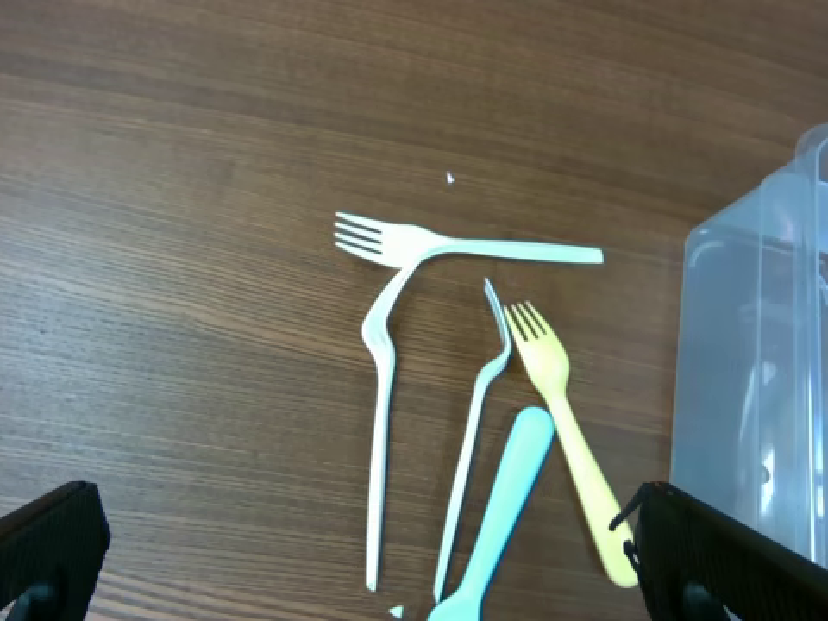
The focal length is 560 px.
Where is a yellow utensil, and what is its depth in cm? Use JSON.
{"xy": [542, 352], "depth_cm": 31.6}
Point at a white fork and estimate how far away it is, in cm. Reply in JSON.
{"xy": [390, 244], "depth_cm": 32.5}
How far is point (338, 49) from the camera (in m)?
0.358
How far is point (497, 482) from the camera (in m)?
0.296
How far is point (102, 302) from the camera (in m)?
0.295
